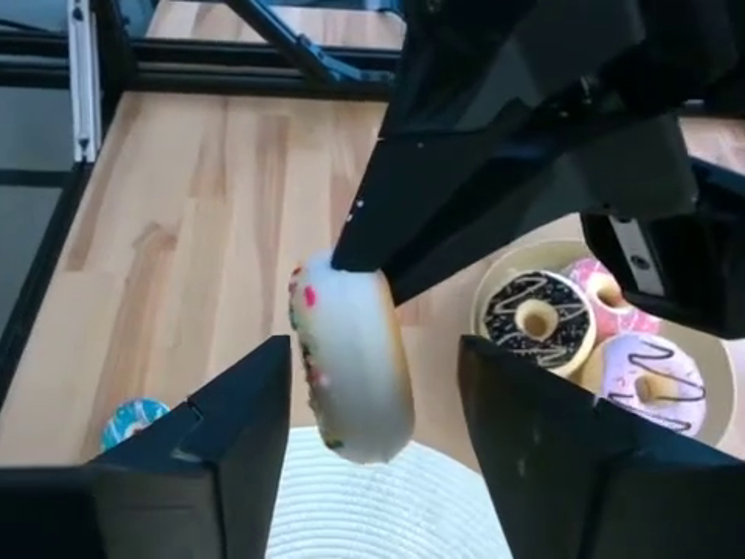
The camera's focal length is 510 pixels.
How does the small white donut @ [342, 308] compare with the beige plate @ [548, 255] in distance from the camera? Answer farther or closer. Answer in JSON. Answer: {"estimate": "closer"}
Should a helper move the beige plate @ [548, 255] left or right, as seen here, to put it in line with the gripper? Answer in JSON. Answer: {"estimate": "left"}
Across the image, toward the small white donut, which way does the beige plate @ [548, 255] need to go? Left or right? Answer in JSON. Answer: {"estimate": "left"}
